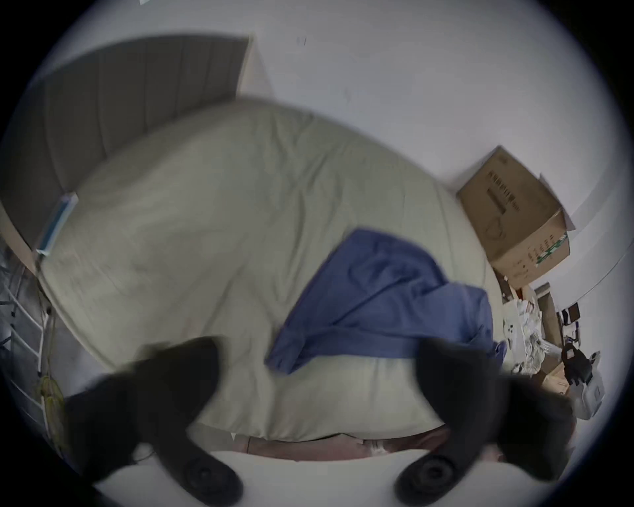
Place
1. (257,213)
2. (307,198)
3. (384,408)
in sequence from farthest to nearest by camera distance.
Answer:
(307,198), (257,213), (384,408)

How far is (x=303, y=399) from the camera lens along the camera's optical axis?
180mm

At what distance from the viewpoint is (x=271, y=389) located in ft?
0.572

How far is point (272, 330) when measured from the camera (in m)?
0.213

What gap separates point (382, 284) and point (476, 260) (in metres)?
0.607

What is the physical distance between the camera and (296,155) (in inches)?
17.17

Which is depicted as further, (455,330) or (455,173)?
(455,173)

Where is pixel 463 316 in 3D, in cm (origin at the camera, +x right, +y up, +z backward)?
(34.5, -14.7, -34.1)

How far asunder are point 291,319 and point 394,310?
0.171 m

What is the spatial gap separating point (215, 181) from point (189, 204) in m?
0.071

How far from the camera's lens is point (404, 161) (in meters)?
0.778

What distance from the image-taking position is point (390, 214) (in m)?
0.444

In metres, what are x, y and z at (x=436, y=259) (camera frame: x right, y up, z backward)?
(0.311, -0.015, -0.430)

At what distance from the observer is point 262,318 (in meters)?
0.217

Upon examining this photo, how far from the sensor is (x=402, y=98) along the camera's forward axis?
2.221 feet

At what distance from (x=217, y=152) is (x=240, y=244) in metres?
0.262

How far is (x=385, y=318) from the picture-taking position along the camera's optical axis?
0.894 feet

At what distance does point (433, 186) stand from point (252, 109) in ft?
2.849

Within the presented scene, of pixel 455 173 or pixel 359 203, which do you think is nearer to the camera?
pixel 359 203

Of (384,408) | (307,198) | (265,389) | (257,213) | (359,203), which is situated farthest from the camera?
(359,203)

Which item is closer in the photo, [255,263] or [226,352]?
[226,352]

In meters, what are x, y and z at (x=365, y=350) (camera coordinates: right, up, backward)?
(0.066, -0.134, -0.234)

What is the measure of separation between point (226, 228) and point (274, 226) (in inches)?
2.99
